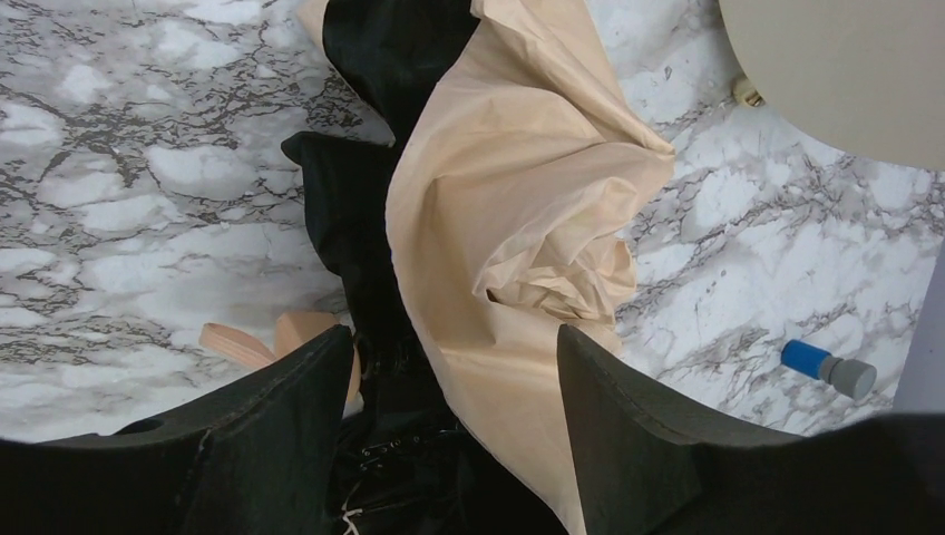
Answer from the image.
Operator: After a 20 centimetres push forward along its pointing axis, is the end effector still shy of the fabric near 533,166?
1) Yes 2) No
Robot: 2) No
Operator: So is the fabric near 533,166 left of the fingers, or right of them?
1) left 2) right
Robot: 2) right
